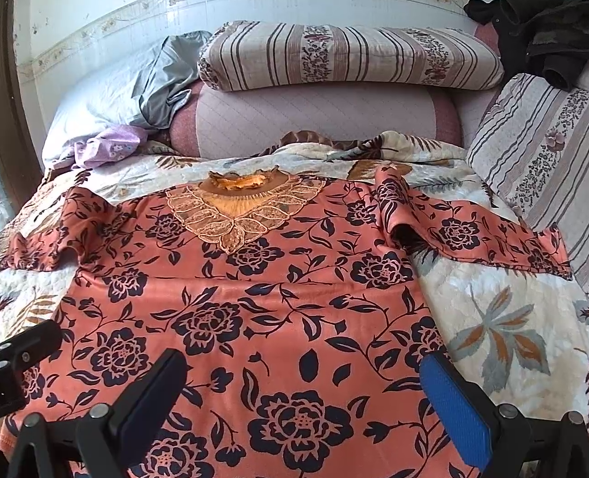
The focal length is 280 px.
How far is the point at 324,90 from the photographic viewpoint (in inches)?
24.68

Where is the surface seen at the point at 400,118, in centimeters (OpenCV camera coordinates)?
(26.9, -31.7, 64.1)

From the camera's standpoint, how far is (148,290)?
0.304m

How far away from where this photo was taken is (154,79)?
65.0 cm

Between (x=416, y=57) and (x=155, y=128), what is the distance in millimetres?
695

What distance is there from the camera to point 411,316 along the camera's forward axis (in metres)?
0.270

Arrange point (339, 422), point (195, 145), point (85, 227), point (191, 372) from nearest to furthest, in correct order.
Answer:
point (339, 422) → point (191, 372) → point (85, 227) → point (195, 145)

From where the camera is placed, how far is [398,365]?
0.227 meters

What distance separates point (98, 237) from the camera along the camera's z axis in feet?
1.287

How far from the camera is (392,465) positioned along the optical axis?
0.154 meters

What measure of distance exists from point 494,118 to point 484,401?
722mm

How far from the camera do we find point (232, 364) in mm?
232

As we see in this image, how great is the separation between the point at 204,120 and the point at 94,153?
31.0 cm

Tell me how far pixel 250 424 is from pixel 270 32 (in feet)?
2.333

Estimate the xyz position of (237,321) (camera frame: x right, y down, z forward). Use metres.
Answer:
(-0.058, 0.083, 0.272)

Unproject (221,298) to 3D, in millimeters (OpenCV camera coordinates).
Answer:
(-81, 65, 297)

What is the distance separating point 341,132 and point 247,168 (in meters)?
0.249

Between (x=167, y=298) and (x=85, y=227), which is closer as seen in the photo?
(x=167, y=298)

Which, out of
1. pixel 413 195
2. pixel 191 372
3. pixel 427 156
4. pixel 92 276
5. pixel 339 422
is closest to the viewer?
pixel 339 422

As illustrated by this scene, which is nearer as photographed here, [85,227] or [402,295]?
[402,295]

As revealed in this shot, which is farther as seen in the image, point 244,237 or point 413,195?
point 413,195

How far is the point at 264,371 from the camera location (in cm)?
22.6

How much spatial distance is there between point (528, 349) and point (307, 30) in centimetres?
73.3
